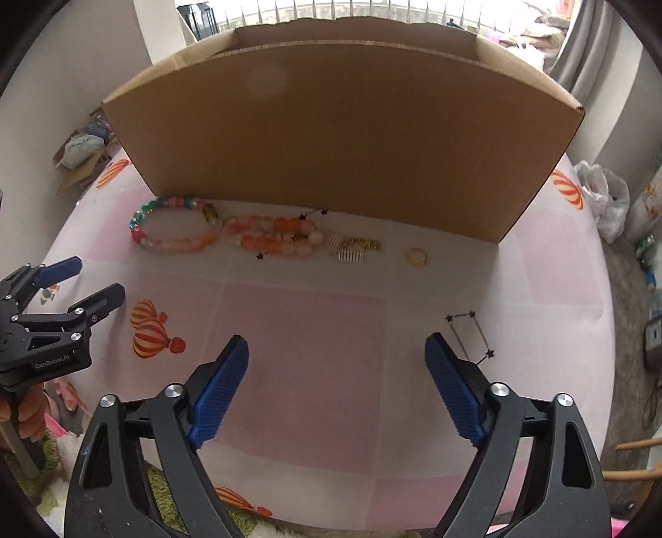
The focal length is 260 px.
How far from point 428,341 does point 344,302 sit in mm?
52

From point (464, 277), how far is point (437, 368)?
2.85 inches

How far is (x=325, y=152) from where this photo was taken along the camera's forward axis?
13.0cm

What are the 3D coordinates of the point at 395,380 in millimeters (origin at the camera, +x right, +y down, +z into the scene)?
(30, 57, 123)

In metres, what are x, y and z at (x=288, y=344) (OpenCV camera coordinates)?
(-0.027, 0.039, 0.134)

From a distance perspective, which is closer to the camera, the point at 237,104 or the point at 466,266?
the point at 237,104

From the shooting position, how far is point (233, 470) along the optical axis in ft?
0.32

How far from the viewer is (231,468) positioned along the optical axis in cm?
9.9

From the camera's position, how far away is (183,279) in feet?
0.51

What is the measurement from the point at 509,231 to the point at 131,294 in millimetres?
302

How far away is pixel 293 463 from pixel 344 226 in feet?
0.49

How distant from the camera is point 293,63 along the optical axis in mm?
81

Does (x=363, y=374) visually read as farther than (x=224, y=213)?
No

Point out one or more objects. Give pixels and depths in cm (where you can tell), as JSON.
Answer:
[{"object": "bead necklace", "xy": [215, 234]}, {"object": "yellow ring", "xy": [417, 257]}, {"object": "cardboard box", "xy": [339, 137], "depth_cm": 11.9}]

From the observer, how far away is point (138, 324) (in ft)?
0.45

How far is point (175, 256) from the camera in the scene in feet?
0.54

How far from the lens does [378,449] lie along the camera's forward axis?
105 millimetres
